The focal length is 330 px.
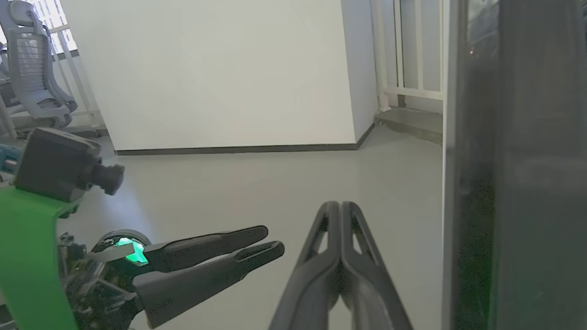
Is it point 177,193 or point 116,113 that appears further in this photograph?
point 116,113

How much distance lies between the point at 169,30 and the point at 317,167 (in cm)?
101.9

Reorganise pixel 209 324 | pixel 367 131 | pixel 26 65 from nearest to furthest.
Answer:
pixel 209 324 → pixel 367 131 → pixel 26 65

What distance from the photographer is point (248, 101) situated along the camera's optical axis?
168.1 cm

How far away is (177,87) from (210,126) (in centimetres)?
26.7

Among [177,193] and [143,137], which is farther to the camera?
[143,137]

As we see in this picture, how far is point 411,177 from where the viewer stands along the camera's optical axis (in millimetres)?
1219

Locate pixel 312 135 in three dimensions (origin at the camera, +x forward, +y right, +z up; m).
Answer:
(1.629, 0.099, 0.148)

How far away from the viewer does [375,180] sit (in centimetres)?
126.2

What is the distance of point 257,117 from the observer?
1699mm

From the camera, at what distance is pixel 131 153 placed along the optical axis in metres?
2.175

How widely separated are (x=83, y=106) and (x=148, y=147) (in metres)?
1.143

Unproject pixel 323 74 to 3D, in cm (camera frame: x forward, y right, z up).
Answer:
(148.5, 13.9, 41.5)

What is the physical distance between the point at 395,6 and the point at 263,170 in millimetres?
1016

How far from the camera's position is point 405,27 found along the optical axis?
155.3cm

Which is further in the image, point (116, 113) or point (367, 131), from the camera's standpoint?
point (116, 113)

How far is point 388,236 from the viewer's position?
35.80 inches

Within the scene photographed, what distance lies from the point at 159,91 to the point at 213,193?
0.805m

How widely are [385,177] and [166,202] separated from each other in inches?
35.38

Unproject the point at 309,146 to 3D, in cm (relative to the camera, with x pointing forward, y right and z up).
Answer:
(167.6, 8.5, 9.3)

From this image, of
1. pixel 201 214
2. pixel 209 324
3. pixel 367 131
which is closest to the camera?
pixel 209 324

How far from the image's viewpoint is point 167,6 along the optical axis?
5.354 feet

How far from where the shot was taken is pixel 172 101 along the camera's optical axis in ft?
6.100
